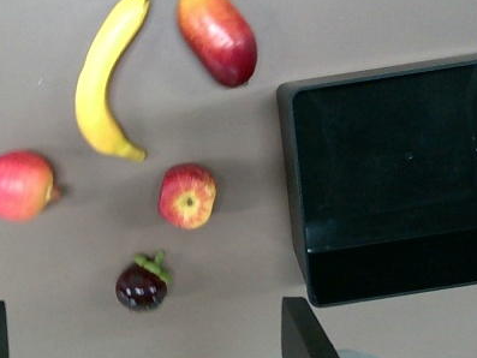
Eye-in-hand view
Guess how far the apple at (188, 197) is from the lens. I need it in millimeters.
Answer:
504 millimeters
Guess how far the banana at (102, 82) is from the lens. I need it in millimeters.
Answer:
502 millimeters
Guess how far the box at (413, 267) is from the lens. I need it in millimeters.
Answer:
528 millimeters
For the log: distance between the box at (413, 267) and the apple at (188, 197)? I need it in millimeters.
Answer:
273 millimeters
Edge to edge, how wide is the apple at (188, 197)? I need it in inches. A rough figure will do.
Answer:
2 inches
